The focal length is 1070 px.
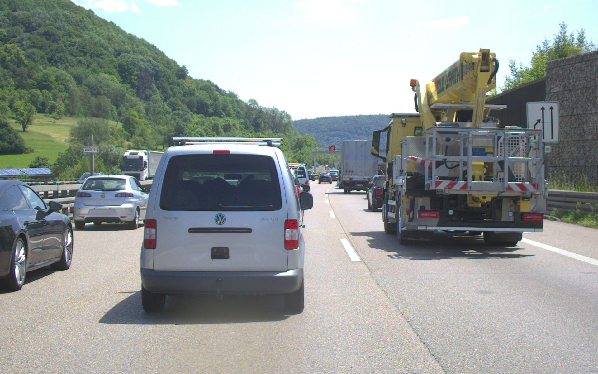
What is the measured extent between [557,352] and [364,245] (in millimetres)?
13141

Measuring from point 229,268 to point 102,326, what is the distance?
137 cm

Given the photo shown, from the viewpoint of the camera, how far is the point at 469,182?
18886 mm

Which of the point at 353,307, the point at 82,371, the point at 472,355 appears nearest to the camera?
the point at 82,371

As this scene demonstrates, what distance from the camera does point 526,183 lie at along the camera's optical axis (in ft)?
61.8

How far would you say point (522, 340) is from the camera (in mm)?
9743

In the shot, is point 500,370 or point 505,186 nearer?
point 500,370

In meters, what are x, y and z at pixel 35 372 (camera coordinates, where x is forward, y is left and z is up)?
(8.21, 2.01, -1.44)

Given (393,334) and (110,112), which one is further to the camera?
(110,112)

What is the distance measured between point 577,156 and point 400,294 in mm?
31150

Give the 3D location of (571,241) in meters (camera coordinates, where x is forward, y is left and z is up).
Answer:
(23.40, -6.03, -1.27)

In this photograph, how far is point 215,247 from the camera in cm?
1066

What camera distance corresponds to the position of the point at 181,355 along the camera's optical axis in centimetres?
899

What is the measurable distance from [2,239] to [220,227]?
136 inches

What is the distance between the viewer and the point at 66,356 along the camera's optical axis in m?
8.88

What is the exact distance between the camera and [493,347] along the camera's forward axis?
30.7ft

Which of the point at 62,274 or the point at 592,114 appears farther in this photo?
the point at 592,114

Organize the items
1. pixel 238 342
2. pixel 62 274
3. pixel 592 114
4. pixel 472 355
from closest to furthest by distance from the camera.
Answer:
pixel 472 355 < pixel 238 342 < pixel 62 274 < pixel 592 114

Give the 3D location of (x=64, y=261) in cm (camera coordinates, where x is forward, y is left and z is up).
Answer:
(1576, 344, -116)

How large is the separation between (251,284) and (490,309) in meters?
2.98

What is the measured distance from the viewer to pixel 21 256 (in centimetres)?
1325

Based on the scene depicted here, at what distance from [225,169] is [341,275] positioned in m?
3.67

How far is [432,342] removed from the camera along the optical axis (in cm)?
965
